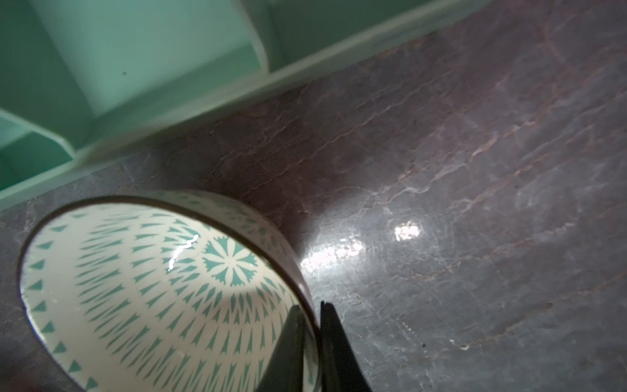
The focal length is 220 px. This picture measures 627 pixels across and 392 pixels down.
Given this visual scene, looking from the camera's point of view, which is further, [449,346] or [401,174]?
[449,346]

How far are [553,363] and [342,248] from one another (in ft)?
0.542

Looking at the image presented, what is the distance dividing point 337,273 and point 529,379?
158mm

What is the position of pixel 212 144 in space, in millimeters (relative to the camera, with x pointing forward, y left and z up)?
(121, 53, 25)

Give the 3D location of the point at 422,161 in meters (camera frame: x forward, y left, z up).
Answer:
(0.115, -0.059, 0.015)

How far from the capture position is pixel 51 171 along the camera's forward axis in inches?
3.45

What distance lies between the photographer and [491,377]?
158mm

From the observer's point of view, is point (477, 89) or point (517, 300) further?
point (517, 300)

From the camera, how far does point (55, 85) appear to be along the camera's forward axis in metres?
0.084

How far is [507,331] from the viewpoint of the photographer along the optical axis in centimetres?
14.5

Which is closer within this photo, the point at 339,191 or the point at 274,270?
the point at 274,270

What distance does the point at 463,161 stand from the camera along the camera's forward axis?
0.113 meters

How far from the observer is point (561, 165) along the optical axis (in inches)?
4.31

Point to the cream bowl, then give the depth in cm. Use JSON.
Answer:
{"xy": [152, 288], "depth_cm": 12.3}

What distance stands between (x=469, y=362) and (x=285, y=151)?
0.614 ft

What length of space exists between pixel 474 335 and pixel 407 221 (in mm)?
95

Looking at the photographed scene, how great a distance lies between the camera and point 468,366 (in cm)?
15.7

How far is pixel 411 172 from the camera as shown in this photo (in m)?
0.117
